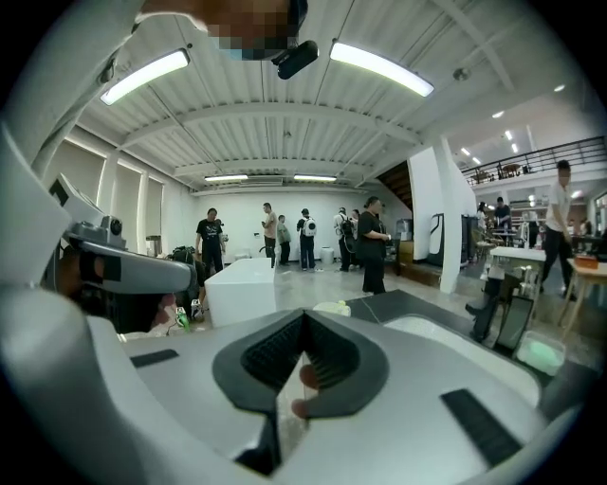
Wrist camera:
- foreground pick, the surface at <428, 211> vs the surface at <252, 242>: The surface at <428, 211>.
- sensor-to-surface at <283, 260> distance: 3.7 m.
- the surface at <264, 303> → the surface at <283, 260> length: 2.4 m.
